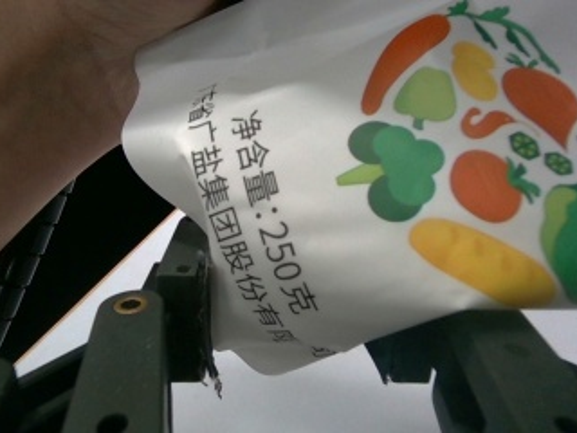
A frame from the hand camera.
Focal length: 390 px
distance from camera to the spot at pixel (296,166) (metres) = 0.071
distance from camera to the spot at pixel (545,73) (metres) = 0.072
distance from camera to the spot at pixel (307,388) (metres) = 0.214
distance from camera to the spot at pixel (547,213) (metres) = 0.065
